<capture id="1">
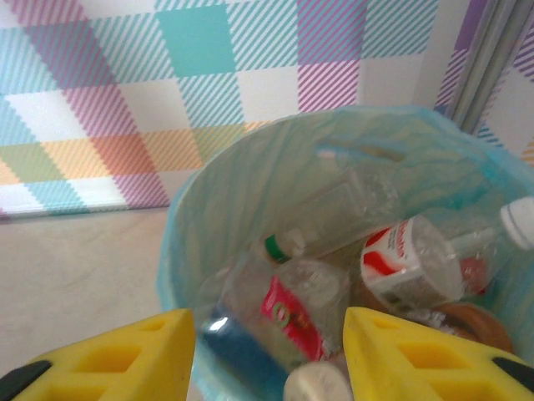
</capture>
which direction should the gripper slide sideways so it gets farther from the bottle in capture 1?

left

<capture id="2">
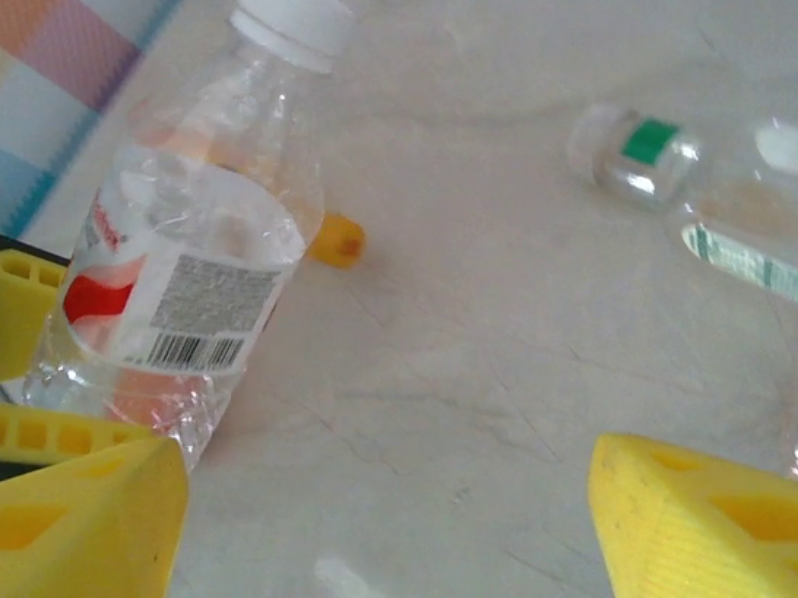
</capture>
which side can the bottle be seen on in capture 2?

left

